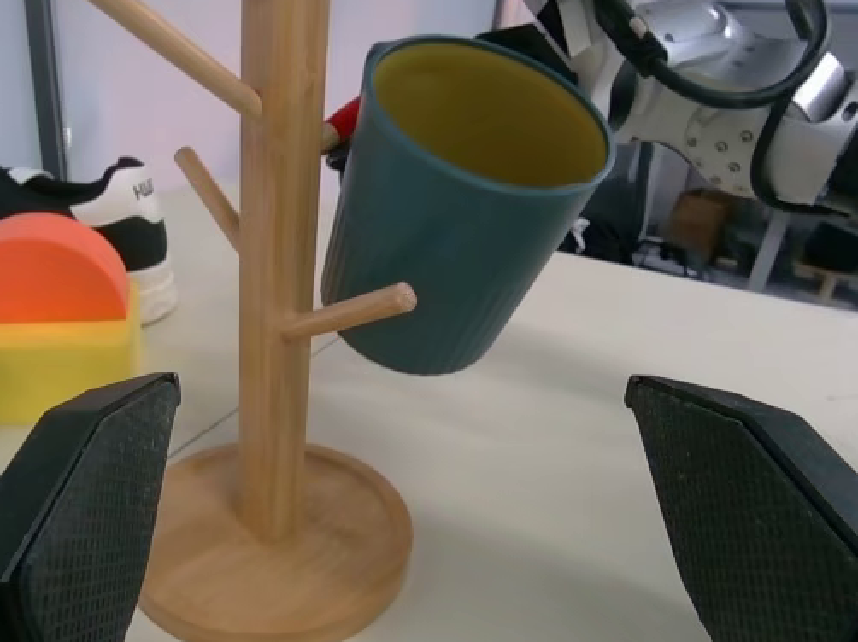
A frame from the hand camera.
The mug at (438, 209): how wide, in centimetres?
about 7.8 centimetres

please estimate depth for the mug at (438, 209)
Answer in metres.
about 0.211 metres

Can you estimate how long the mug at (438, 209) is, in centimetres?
about 13.0 centimetres

